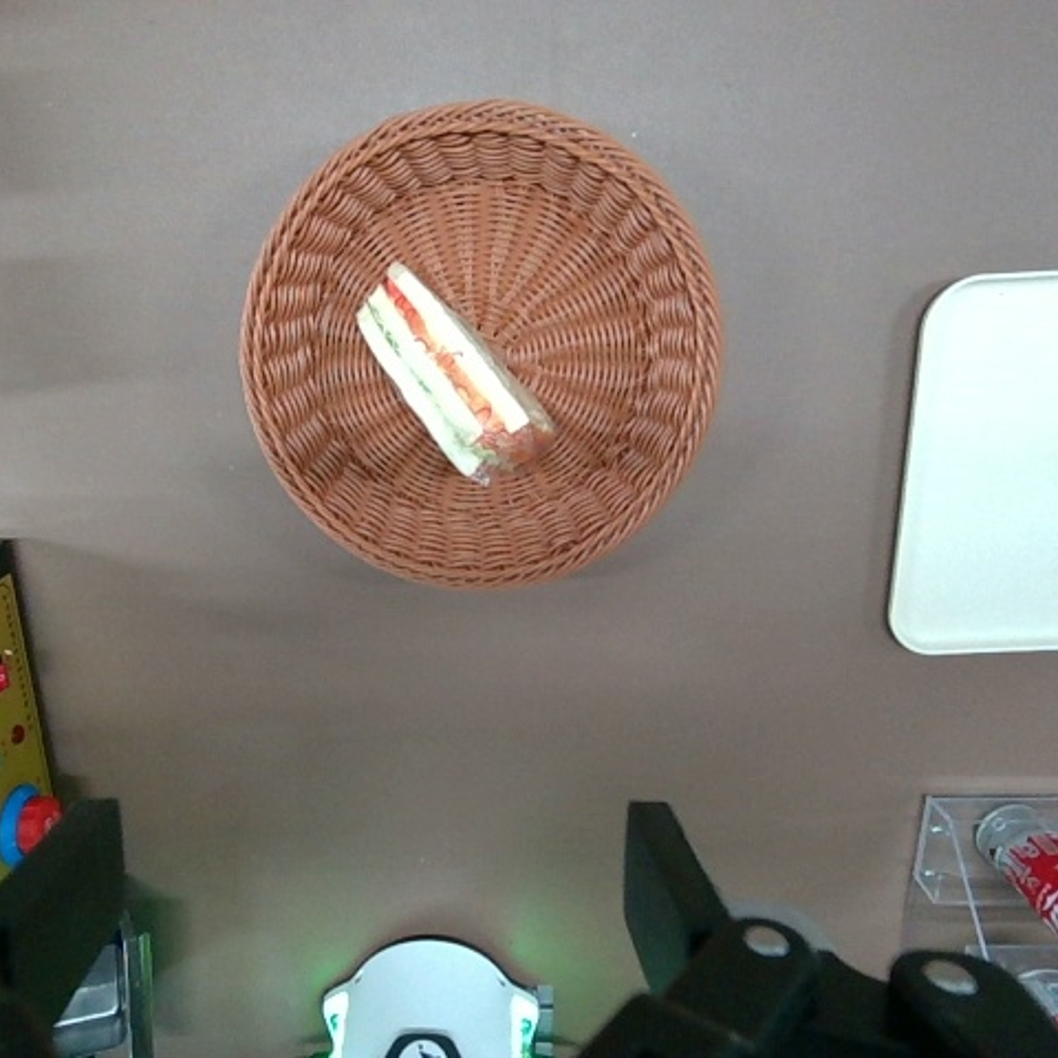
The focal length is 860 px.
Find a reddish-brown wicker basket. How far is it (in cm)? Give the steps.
Location: (519, 210)
Edge pixels: (481, 102), (481, 585)
Size in the image = 585 - 102 = 483 px
True size ≈ 28.9 cm
Distance from the camera = focal length * true size / size in the image = 860 * 28.9 / 483 = 51.5 cm
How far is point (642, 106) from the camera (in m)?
0.52
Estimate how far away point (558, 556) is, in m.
0.56
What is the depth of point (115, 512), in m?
0.62
